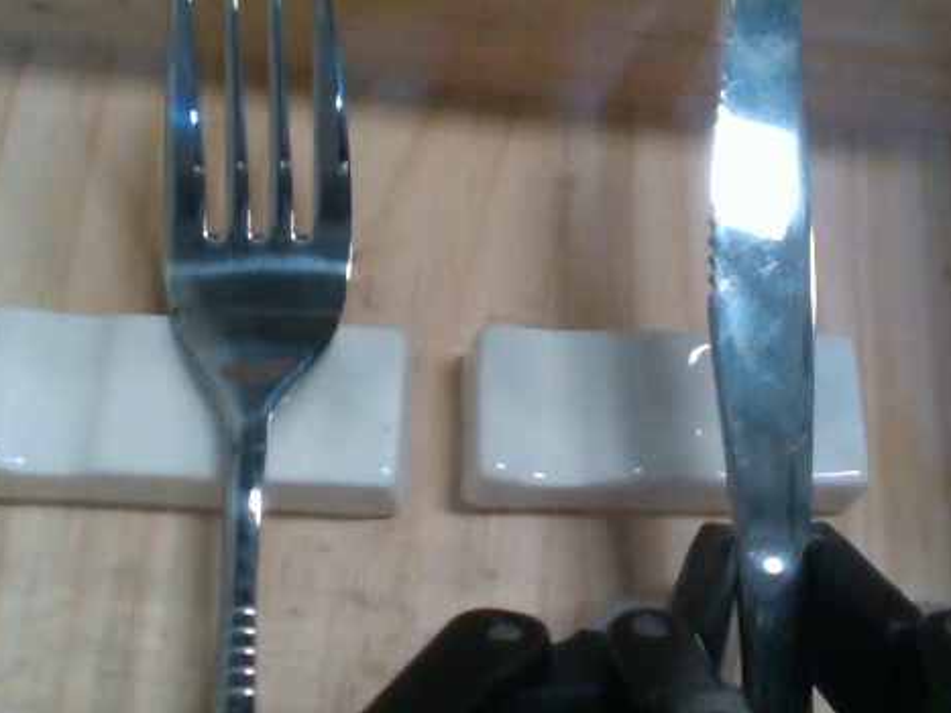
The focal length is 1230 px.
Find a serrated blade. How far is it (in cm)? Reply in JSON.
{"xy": [760, 306], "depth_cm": 18.2}
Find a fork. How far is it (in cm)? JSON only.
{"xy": [259, 296], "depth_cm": 21.8}
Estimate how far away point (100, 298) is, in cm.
23.9
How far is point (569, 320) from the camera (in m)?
0.251
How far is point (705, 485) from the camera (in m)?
0.227
